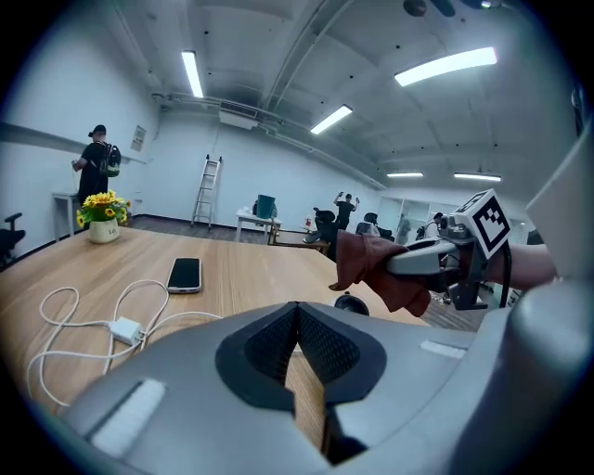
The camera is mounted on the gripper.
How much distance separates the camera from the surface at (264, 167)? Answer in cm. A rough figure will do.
367 cm
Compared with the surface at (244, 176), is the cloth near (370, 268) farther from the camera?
no
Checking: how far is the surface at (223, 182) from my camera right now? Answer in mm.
3334 mm
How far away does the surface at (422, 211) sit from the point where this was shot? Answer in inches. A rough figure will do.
155 in
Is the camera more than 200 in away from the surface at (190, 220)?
no
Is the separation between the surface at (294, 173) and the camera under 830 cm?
yes
